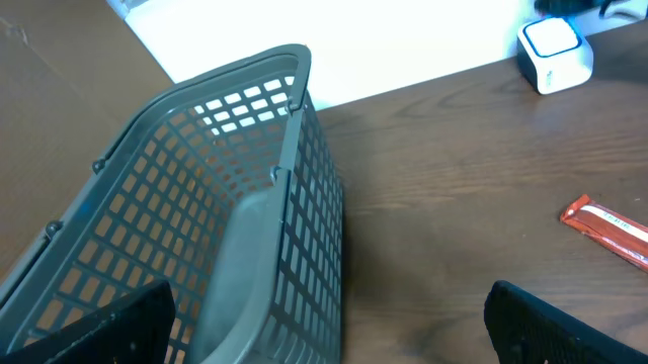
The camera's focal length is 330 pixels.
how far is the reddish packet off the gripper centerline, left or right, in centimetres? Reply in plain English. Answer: The left/right displacement of the reddish packet relative to the tool tip is 34.0 centimetres to the right.
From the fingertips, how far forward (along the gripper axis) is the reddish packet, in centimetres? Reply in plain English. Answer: The forward offset of the reddish packet from the gripper's fingertips along the tool axis is 25.1 centimetres.
